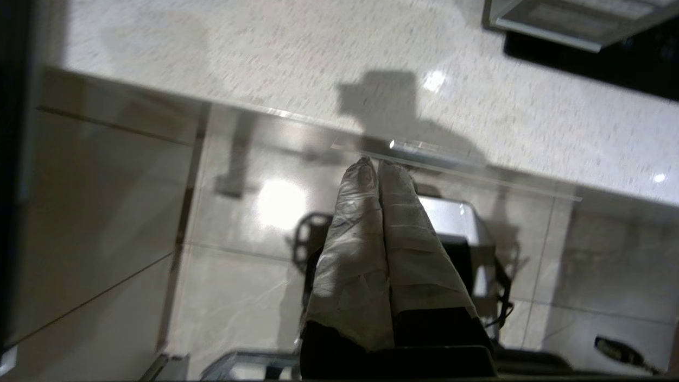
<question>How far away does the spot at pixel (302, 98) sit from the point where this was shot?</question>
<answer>Roughly 33.1 cm</answer>
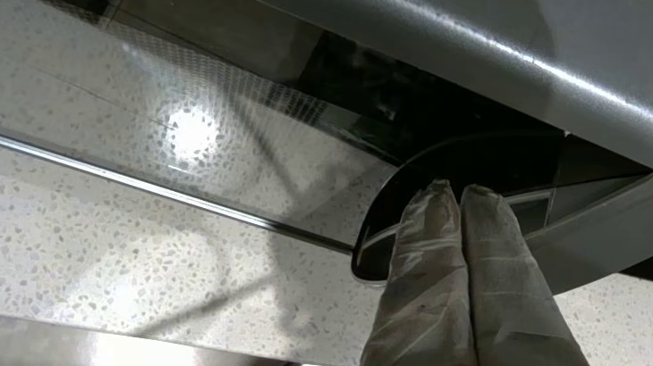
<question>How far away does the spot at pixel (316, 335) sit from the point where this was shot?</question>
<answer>Roughly 36.4 cm</answer>
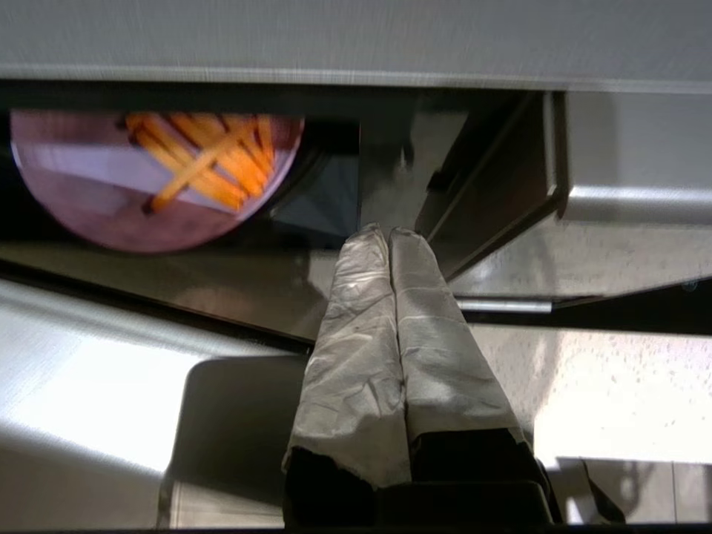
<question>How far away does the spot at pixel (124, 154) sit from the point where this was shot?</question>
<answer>Roughly 33.3 cm</answer>
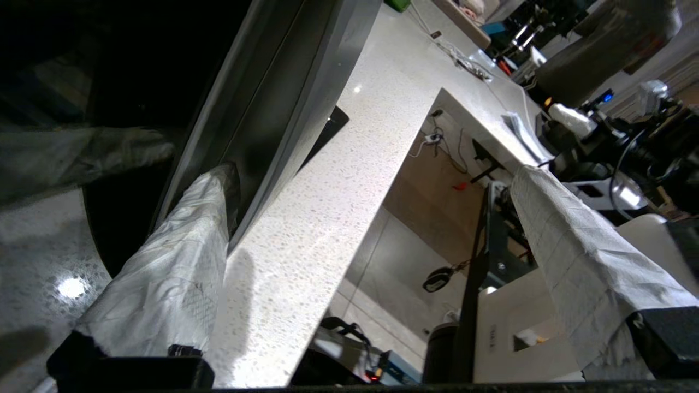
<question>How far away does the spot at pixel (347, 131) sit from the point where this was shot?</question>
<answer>Roughly 48.1 cm</answer>
